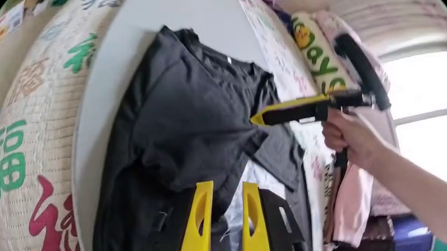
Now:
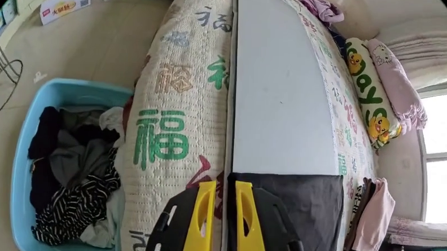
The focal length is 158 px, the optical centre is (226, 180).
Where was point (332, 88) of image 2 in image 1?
[275, 57]
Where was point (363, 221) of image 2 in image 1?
[340, 205]
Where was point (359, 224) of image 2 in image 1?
[336, 210]
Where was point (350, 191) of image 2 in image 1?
[318, 172]
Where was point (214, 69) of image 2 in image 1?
[78, 49]
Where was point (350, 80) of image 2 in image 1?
[300, 54]
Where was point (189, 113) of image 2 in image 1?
[33, 118]
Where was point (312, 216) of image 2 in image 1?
hidden
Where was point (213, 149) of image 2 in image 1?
[56, 160]
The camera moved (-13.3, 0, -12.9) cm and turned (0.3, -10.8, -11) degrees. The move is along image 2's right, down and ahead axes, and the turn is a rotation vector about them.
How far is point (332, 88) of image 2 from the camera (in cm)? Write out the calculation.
In image 1: (275, 57)
Lens distortion: too large to triangulate
Depth by eye ≈ 59.9 cm
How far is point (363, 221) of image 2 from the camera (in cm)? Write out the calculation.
In image 1: (340, 205)
Lens distortion: too large to triangulate
Depth by eye ≈ 56.9 cm
